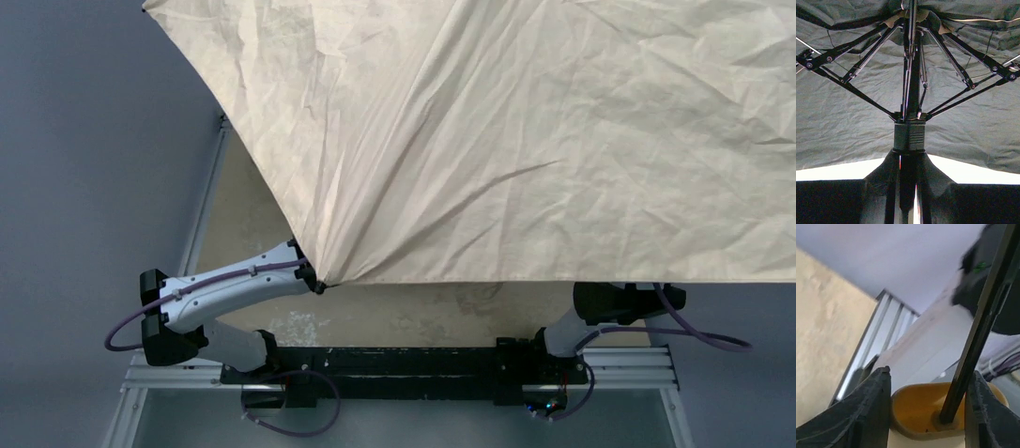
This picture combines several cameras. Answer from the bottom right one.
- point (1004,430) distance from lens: 3.0 inches
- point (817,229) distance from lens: 26.0 inches
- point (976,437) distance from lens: 3.1 inches
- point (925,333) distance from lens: 12.7 inches
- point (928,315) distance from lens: 12.8 inches
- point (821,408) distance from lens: 21.4 inches
